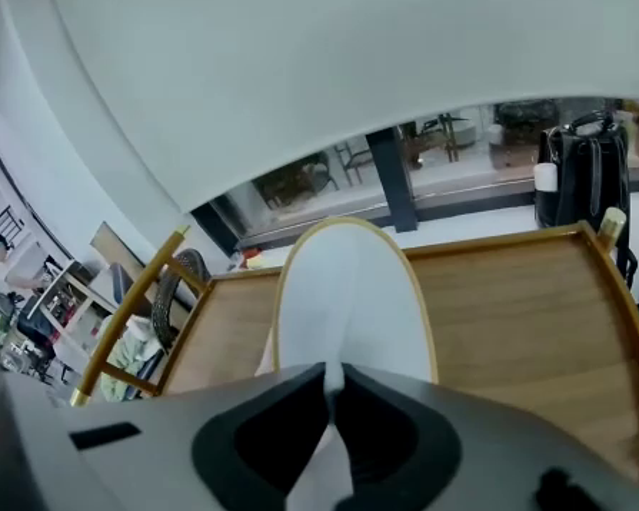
Operator: quick check: the spot at x=139, y=191 or the spot at x=235, y=103 closer to cam?
Robot: spot at x=235, y=103
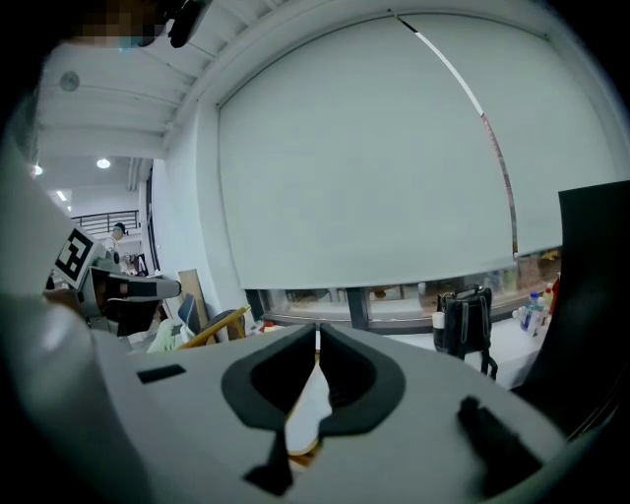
Operator: quick check: the spot at x=326, y=142 or the spot at x=428, y=220 closer to cam?
Robot: spot at x=428, y=220
